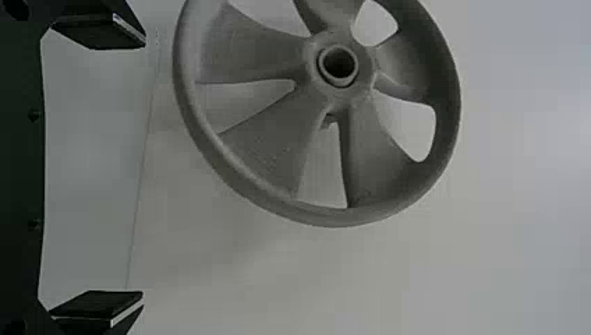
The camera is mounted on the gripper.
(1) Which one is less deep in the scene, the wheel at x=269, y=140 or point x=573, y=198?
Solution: The wheel at x=269, y=140 is the nearer one.
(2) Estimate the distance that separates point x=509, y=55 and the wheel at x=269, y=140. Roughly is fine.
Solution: Somewhere around 44 centimeters.
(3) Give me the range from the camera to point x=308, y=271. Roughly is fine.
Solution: Around 34 centimeters.
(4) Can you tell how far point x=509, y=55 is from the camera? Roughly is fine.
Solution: It's roughly 47 centimeters from the lens.
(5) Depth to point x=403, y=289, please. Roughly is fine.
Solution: The depth is 36 centimeters.
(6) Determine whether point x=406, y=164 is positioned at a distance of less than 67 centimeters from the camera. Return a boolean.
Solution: True
